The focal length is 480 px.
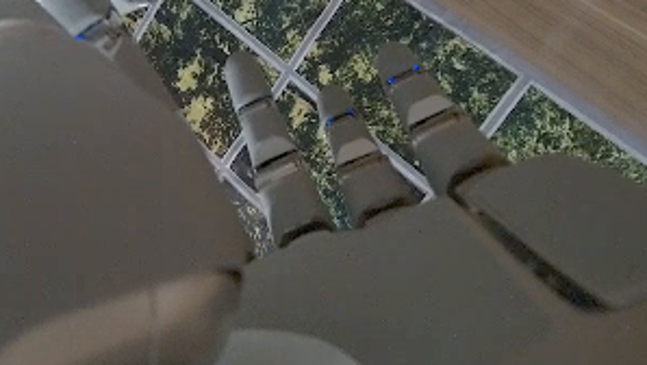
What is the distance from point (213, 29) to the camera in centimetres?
56.1

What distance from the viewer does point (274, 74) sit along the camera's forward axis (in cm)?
54.6

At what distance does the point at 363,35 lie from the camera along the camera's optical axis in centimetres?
52.4

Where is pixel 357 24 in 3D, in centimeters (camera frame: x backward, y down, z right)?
(-52.6, -16.1, 3.5)

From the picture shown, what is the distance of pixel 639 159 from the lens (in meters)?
0.477

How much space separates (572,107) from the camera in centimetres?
48.3

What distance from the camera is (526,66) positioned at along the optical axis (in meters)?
0.487

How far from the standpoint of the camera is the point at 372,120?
52.3cm

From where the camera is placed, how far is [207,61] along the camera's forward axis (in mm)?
564

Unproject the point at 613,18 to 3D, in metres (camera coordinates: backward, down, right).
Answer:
(-0.321, -0.096, 0.178)

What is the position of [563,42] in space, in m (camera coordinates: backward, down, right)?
(-0.396, -0.102, 0.183)

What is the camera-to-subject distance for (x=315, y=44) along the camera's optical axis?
1.759ft
